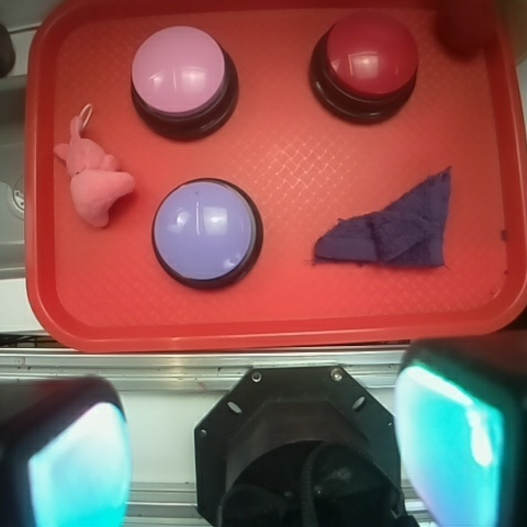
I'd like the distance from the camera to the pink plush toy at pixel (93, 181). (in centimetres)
25.9 centimetres
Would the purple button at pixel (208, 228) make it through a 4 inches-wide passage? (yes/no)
yes
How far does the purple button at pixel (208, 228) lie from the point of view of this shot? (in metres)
0.260 metres
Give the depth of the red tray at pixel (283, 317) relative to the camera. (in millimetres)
292 millimetres
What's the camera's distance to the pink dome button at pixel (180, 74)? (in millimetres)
264 millimetres
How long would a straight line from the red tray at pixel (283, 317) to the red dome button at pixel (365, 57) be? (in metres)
0.210 metres
